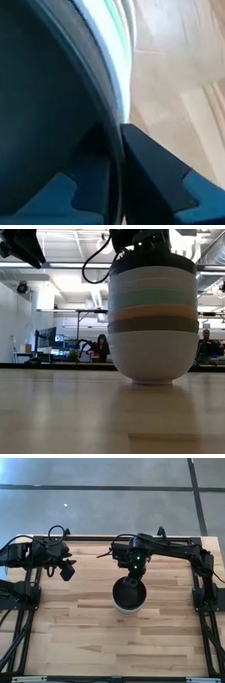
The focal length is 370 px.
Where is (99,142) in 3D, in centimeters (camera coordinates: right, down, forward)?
(-0.3, 0.7, 9.1)

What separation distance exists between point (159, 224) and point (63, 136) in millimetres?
64

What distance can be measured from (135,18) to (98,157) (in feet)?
0.593

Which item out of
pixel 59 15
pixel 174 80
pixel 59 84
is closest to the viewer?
pixel 59 15

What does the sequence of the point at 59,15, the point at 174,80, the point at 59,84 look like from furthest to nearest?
1. the point at 174,80
2. the point at 59,84
3. the point at 59,15

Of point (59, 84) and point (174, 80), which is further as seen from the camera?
point (174, 80)

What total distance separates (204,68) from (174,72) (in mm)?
20

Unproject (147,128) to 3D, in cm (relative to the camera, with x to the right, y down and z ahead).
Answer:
(2.7, 1.2, 29.3)

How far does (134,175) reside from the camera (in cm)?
8.4

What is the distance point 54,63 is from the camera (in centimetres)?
11.4

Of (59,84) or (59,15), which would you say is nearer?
(59,15)

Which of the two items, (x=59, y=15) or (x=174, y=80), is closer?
(x=59, y=15)

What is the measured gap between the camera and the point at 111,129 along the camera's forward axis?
3.36 inches

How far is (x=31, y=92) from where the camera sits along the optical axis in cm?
12.4

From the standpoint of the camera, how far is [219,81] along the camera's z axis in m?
0.266

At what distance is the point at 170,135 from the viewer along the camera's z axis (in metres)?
0.294

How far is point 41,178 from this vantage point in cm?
13.6

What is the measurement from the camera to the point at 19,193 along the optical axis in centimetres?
14.1

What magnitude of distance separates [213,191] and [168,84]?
0.674 feet

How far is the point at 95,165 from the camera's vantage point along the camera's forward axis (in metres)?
0.078

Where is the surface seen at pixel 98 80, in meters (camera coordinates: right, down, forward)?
(-0.003, -0.007, 0.083)

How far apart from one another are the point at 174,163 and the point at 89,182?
0.021 m
